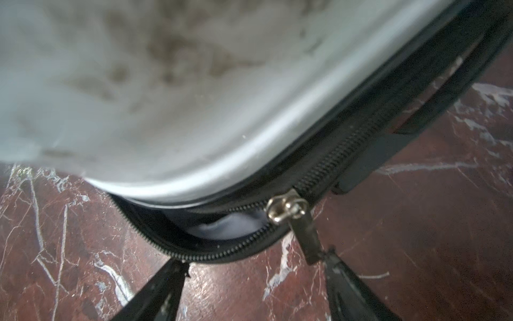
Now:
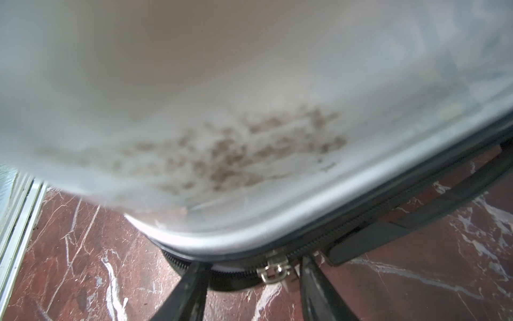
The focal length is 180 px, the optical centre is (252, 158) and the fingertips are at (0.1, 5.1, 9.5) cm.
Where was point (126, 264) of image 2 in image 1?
[127, 259]
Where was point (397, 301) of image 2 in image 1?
[409, 193]
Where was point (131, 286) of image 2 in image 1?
[142, 276]
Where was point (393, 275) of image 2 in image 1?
[402, 172]
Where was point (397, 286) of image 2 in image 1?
[407, 180]
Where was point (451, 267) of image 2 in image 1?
[450, 148]
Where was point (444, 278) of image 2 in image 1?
[445, 159]
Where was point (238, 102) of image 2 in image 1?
out of view
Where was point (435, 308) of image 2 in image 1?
[442, 186]
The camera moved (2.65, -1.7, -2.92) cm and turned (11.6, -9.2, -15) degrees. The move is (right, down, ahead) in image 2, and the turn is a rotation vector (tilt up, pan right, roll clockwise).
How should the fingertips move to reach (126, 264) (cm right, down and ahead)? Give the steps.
In image 1: (127, 259)
Lens distortion: small
Corrected for the turn = (127, 259) rotated by (-11.6, 9.2, 15) degrees = (128, 263)
Parallax in x = 128 - 126 = 2 px, too small to triangulate
Depth ~ 24.6 cm
Right of the camera ~ -17.2 cm
Down from the camera ~ 13.5 cm
From the fingertips = (right, down, depth) - fingertips = (-17.2, 13.5, 24.6) - (0.1, 5.1, 9.5) = (-17.3, 8.4, 15.1) cm
Between the fingers? no
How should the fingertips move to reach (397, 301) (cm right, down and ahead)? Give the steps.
In image 1: (409, 193)
Lens distortion: small
Corrected for the turn = (409, 193) rotated by (-11.6, 9.2, 15) degrees = (464, 301)
Parallax in x = 464 - 397 = 67 px
Pixels from centre = 464 - 252 = 212 px
Depth = (focal length * move right - pixels from centre * move ahead) / parallax = (180 * 2.65 - 212 * (-2.92)) / 67 = (477 - (-619.04)) / 67 = 1096.04 / 67 = 16.4 cm
Right of the camera ~ 13.3 cm
Down from the camera ~ 12.2 cm
From the fingertips = (right, down, depth) - fingertips = (13.3, 12.2, 16.4) - (0.1, 5.1, 9.5) = (13.2, 7.1, 6.9) cm
Between the fingers? no
